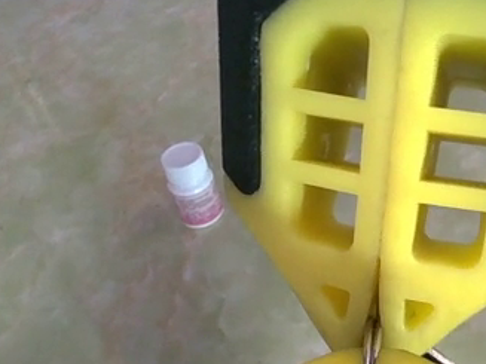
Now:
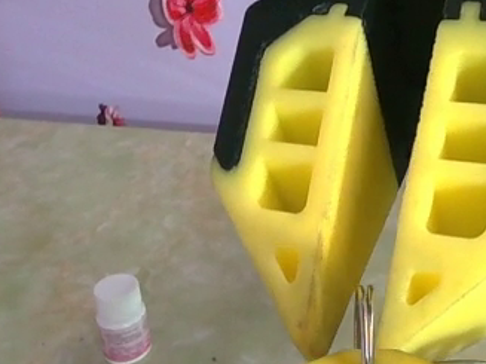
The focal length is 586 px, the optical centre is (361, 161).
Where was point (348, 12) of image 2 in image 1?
moved
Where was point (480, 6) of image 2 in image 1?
moved
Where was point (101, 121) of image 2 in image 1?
out of view
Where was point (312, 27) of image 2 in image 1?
moved
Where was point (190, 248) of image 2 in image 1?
hidden
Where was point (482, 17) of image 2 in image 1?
moved
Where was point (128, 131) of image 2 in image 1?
out of view
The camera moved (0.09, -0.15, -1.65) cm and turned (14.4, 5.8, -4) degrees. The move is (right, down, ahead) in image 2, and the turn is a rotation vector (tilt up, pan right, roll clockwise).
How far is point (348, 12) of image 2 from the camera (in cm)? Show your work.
Same point in image 1: it moved, so can't triangulate
Depth by eye: about 11.8 cm
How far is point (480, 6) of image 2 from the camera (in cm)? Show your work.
Same point in image 1: it moved, so can't triangulate
Depth by eye: about 10.9 cm
